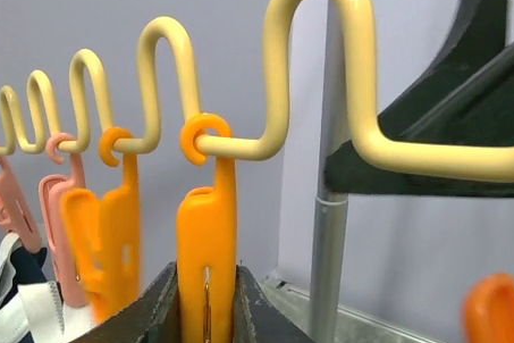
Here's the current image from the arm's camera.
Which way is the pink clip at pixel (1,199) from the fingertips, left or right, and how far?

15.4 centimetres to the left

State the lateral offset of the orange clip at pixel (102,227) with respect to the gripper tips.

4.0 centimetres to the left

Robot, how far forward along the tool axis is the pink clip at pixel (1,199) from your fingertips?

Approximately 12.5 centimetres

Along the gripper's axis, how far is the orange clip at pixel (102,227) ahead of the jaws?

Approximately 1.8 centimetres

